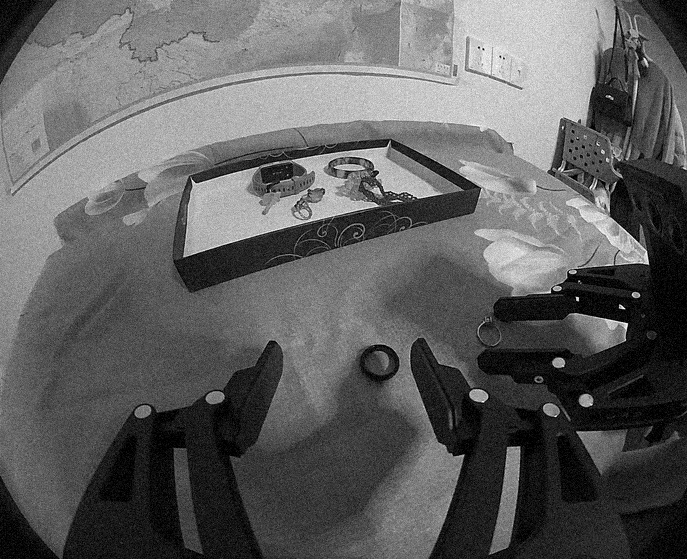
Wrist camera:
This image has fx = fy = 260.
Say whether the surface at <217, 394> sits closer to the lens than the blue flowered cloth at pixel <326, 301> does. Yes
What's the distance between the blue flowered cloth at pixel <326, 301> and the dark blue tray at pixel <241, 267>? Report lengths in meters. 0.069 m
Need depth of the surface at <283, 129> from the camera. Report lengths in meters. 0.369 m
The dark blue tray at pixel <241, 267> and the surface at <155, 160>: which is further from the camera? The surface at <155, 160>
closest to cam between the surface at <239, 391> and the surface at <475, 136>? The surface at <239, 391>
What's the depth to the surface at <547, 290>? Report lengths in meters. 0.182 m
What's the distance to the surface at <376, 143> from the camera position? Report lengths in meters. 0.361 m
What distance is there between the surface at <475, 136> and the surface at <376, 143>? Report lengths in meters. 0.315 m
